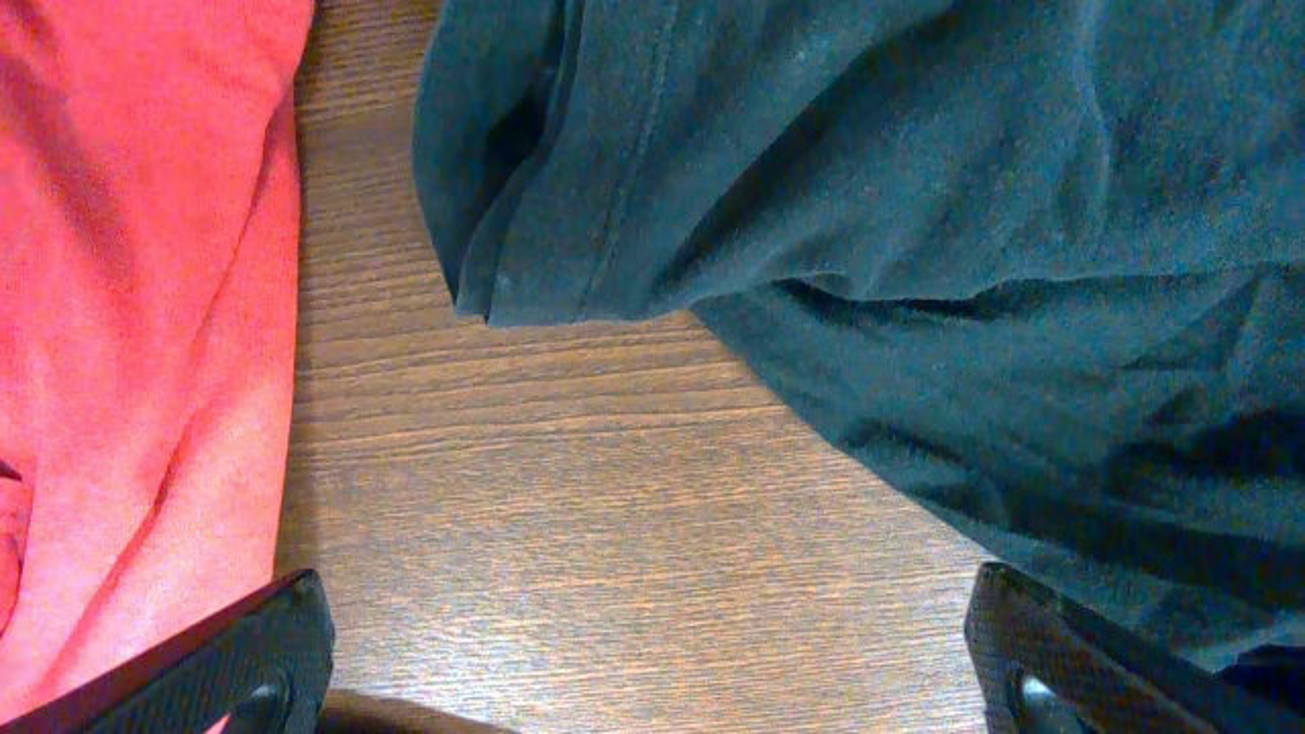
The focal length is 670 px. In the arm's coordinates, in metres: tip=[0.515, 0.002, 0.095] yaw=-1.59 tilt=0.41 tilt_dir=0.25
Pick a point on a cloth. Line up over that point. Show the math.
Cloth: pixel (147, 105)
Going straight down, the gripper lands at: (691, 460)
Offset right in the image ≈ -0.153 m
Offset up in the image ≈ 0.101 m
Image right, in the arm's axes = (cos(yaw), sin(yaw)) = (cos(-1.59), sin(-1.59)) = (-0.019, -1.000)
Image up, in the arm's axes = (-sin(yaw), cos(yaw)) = (1.000, -0.019)
Move = offset right * image right + offset up * image up = -0.153 * (-0.019, -1.000) + 0.101 * (1.000, -0.019) = (0.104, 0.151) m
Goal = tip + move = (0.515, 0.002) + (0.104, 0.151) = (0.619, 0.153) m
Length of the move = sqrt(0.104^2 + 0.151^2) = 0.183 m
Lined up to begin with (within 0.02 m)? 0.183 >= 0.02, so no
